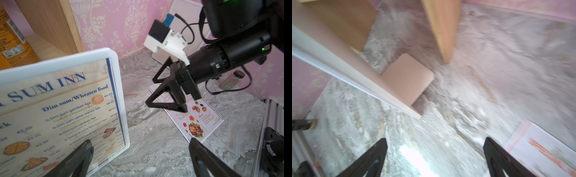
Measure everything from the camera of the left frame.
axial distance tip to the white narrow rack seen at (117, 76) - 86mm
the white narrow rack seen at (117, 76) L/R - Left
